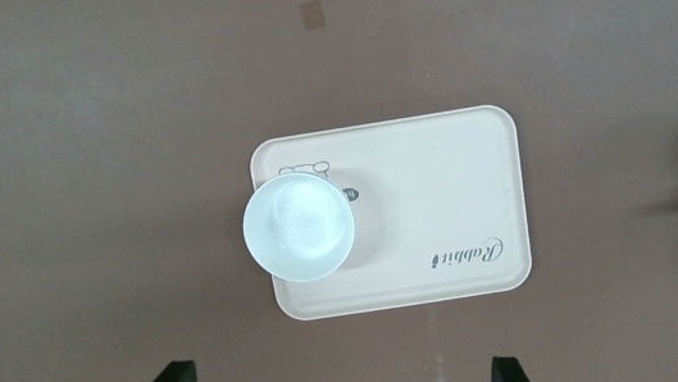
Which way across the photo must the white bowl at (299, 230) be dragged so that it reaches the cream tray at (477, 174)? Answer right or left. Right
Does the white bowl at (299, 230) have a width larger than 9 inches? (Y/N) N
